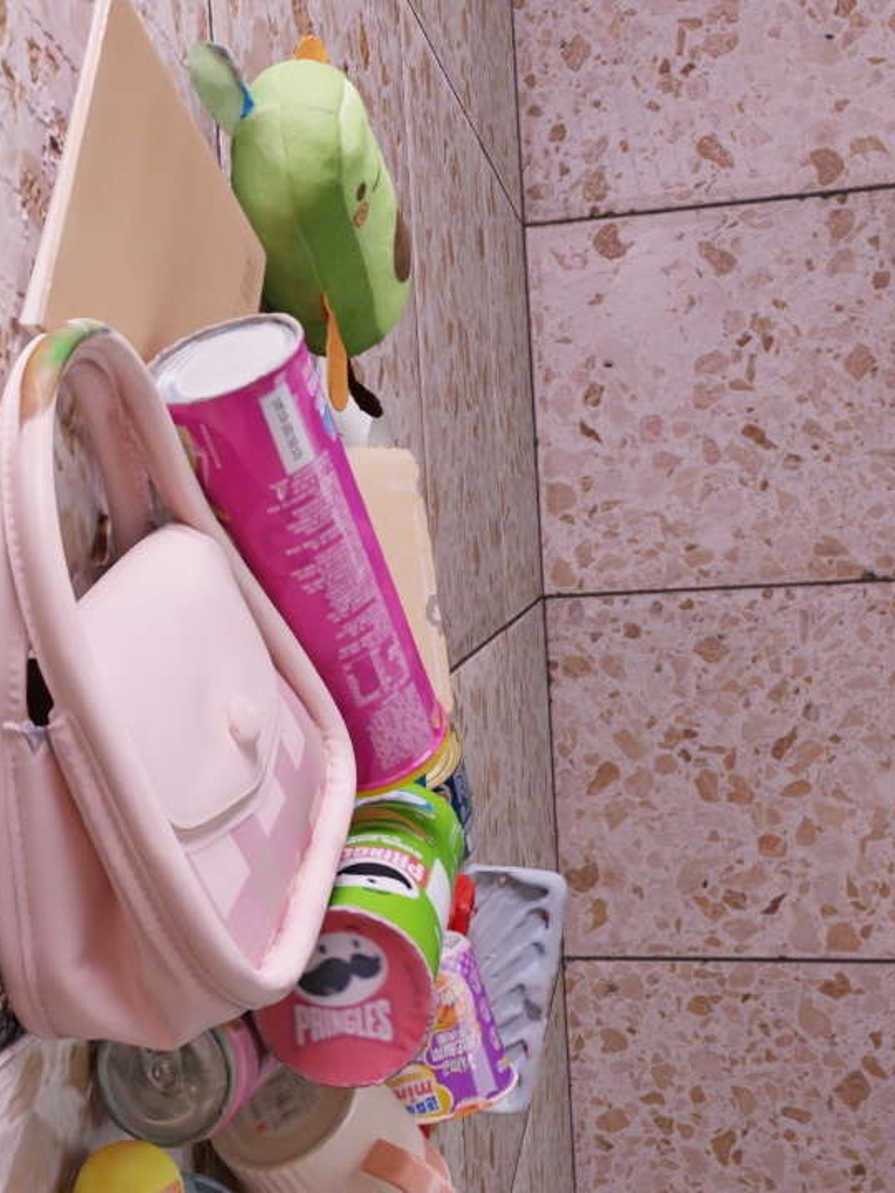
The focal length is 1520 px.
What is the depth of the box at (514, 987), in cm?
109.9
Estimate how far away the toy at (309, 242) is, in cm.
83.4
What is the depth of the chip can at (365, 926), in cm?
68.2
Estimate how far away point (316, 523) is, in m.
0.62
